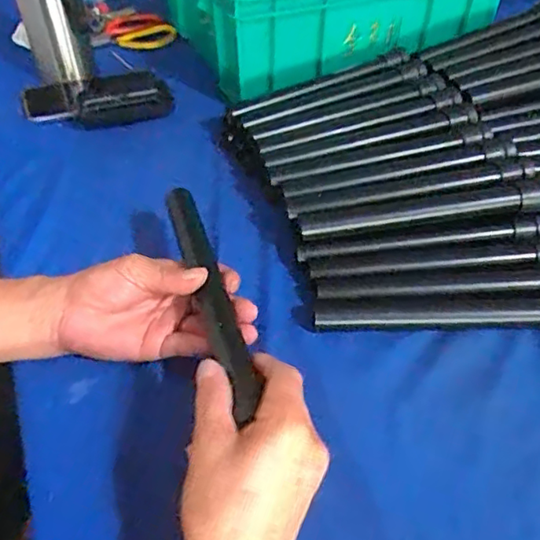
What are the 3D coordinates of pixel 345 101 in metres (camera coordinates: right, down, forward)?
(0.088, -0.194, 0.652)

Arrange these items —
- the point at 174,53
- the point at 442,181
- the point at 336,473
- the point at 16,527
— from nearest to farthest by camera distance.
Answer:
the point at 336,473 → the point at 16,527 → the point at 442,181 → the point at 174,53

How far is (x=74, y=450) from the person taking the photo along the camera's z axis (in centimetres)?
43.5

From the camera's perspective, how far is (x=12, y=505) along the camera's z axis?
1.652 ft

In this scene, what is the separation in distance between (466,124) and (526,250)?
0.169 metres

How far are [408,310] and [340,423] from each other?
4.48 inches

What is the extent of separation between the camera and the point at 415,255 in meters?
0.522

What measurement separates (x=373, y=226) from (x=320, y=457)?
9.81 inches

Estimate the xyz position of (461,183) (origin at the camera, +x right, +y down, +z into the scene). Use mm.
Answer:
(187, -84, 544)

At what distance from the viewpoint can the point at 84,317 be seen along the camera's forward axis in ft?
1.482

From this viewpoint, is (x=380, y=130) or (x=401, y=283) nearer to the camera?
(x=401, y=283)

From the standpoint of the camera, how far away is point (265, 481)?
313 millimetres

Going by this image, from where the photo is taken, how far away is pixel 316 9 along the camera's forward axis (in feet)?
2.144

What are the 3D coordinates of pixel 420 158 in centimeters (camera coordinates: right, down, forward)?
(15.5, -11.5, 57.6)

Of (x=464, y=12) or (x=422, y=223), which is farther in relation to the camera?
(x=464, y=12)

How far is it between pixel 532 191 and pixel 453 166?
8.1 centimetres

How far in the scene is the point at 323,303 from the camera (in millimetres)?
495

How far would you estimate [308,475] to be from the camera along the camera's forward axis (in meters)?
0.332

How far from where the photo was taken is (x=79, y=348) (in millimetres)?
454

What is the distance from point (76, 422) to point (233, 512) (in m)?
0.187

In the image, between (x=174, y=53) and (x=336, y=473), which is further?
(x=174, y=53)

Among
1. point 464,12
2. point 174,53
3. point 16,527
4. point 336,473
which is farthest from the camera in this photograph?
point 174,53

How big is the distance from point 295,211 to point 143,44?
448 millimetres
